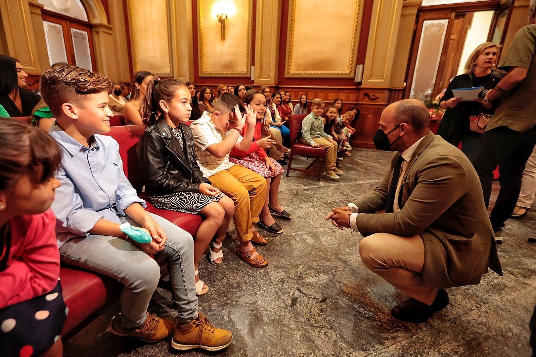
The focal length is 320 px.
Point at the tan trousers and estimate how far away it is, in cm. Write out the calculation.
Location: (398, 263)
Endpoints: (368, 236), (434, 296)
Size in pixels = √((434 − 368)² + (296 − 236)²) = 89 px
Real size ≈ 39.1 cm
Distance from the camera = focal length × real size ÷ size in pixels = 320 × 39.1 ÷ 89 = 140.6 cm
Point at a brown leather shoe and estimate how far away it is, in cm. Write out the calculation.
Location: (146, 330)
Endpoints: (108, 327), (173, 328)
Size in pixels = √((173 − 108)² + (328 − 327)²) = 65 px
Real size ≈ 26.1 cm
Distance from the camera = focal length × real size ÷ size in pixels = 320 × 26.1 ÷ 65 = 128.5 cm
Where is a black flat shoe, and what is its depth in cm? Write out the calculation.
Location: (420, 308)
Endpoints: (393, 316), (448, 299)
Size in pixels = √((448 − 393)² + (316 − 299)²) = 58 px
Real size ≈ 27.0 cm
Distance from the camera = focal length × real size ÷ size in pixels = 320 × 27.0 ÷ 58 = 149.0 cm
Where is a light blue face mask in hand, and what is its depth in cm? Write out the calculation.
Location: (135, 233)
Endpoints: (120, 225), (151, 241)
Size in pixels = √((151 − 120)² + (241 − 225)²) = 35 px
Real size ≈ 12.0 cm
Distance from the camera = focal length × real size ÷ size in pixels = 320 × 12.0 ÷ 35 = 109.7 cm
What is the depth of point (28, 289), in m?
0.884
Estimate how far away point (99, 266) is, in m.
1.079
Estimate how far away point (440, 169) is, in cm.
127.4
